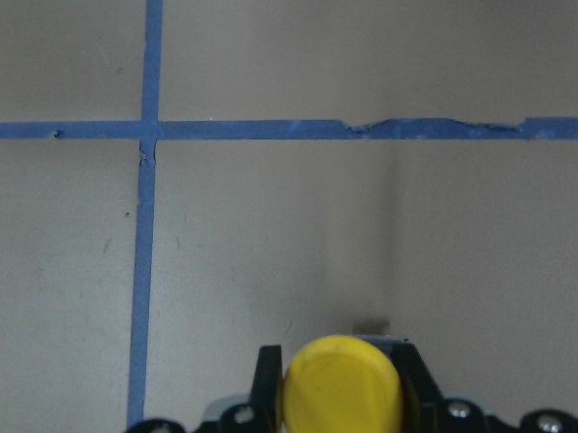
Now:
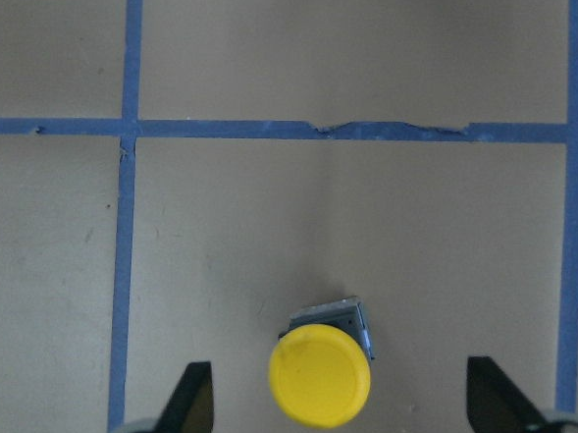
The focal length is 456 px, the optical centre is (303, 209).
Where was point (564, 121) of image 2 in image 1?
out of view
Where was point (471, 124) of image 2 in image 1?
[527, 119]
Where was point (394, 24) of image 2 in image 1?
[437, 9]
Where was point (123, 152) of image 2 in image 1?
[142, 156]
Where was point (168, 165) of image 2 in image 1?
[189, 170]
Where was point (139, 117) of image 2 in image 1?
[160, 118]
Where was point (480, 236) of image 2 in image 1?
[539, 247]
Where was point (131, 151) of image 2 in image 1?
[151, 155]
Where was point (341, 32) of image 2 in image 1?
[377, 21]
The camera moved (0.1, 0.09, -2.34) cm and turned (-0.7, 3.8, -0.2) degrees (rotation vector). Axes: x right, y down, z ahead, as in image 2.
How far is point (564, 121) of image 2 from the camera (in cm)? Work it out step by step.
Same point in image 1: out of view, so can't triangulate
Depth by eye ≈ 22.4 cm
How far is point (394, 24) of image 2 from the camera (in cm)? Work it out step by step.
Same point in image 1: (437, 9)
Lens distortion: small
Without the rotation = (437, 9) rotated by (0.7, -3.8, 0.2) degrees = (406, 6)
Shift in y = 6 - 24 = -18 px
Pixels from centre = 6 - 209 = -203 px
Depth = (focal length * move down - pixels from centre * move ahead) / shift = (456 * 0.09 - (-203) * (-2.34)) / (-18) = (41.04 - 475.02) / (-18) = -433.98 / (-18) = 24.1 cm
